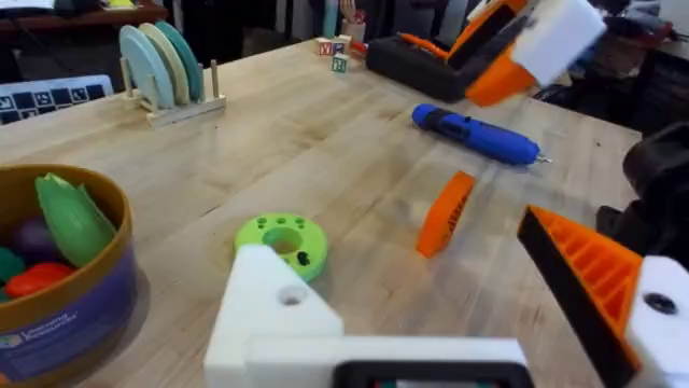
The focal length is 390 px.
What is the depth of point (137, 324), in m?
0.306
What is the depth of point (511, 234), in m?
0.471
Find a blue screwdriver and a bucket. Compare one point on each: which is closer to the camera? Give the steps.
Blue screwdriver: pixel (473, 136), depth: about 61.8 cm
Bucket: pixel (74, 313), depth: about 22.9 cm
Comparison: 22.9 < 61.8
Answer: bucket
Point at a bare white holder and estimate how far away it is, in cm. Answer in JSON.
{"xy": [273, 313], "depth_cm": 10.4}
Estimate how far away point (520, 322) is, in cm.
36.4
